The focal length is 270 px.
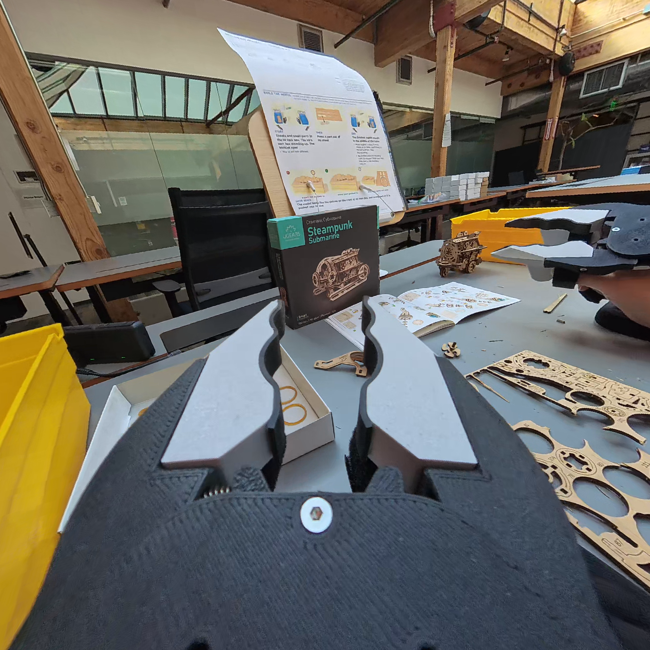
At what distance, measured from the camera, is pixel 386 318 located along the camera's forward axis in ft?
0.375

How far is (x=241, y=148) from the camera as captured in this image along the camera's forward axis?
402.2 centimetres

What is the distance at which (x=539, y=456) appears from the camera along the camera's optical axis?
20.3 cm

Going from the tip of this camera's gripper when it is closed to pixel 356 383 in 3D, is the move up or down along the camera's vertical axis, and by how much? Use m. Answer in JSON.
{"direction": "down", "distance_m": 0.080}

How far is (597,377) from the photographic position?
267 millimetres

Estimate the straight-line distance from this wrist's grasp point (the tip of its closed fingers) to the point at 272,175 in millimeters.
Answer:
430

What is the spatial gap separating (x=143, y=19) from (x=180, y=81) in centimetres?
58.4

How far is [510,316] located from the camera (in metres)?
0.415

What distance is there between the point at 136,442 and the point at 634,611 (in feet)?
0.694

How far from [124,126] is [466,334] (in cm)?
474.3

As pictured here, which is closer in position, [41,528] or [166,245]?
[41,528]

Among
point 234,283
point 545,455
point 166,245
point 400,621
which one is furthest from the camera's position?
point 166,245

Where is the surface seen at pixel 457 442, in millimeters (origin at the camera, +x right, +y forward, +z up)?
(32, 66, -28)

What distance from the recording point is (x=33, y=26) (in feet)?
8.141

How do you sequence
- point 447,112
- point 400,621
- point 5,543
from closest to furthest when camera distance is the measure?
point 400,621
point 5,543
point 447,112

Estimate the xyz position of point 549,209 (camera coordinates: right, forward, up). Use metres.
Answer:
(0.581, 0.705, 0.299)

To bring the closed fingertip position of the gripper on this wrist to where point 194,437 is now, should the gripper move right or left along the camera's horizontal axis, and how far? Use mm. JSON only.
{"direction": "left", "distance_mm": 32}

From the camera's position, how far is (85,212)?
202.6cm

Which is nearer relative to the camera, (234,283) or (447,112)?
(234,283)

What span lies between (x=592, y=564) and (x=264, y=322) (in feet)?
0.648

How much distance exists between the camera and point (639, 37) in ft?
15.347

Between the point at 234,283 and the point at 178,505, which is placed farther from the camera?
the point at 234,283

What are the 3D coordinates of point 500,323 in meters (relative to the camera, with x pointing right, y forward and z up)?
(0.258, 0.399, 0.003)

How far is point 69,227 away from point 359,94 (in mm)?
2400

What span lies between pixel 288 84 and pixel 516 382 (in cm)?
61.4

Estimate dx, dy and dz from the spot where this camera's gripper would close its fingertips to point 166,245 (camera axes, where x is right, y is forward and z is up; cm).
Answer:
(-219.3, 361.1, 107.7)

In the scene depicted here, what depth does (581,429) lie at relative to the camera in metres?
0.224
